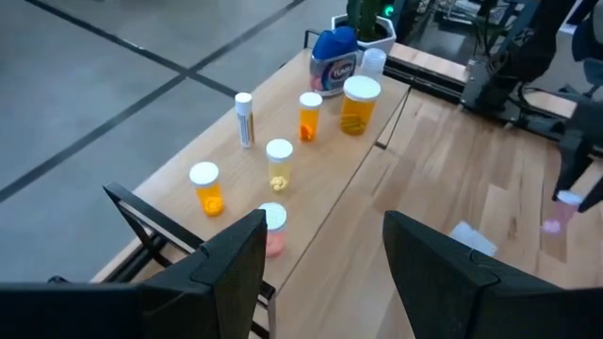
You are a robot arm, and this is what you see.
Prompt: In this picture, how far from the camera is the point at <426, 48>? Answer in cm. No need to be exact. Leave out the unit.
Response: 238

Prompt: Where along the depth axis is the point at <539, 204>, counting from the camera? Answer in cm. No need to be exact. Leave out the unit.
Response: 54

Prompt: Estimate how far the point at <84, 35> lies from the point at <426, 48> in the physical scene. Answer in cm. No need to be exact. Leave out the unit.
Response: 270

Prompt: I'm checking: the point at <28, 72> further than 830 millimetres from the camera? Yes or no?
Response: yes

